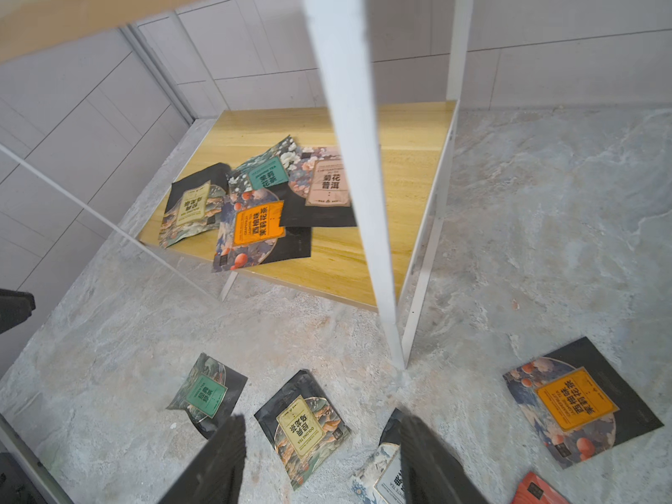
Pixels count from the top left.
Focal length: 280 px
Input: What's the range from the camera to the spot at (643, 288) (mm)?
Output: Roughly 296 mm.
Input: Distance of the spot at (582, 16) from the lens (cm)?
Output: Roughly 38.1 cm.
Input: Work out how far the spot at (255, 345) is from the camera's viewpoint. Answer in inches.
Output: Roughly 15.0 in.
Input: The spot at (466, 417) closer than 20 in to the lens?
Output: Yep.
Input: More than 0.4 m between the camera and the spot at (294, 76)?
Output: Yep.
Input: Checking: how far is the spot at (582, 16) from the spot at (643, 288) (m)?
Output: Roughly 0.316 m.
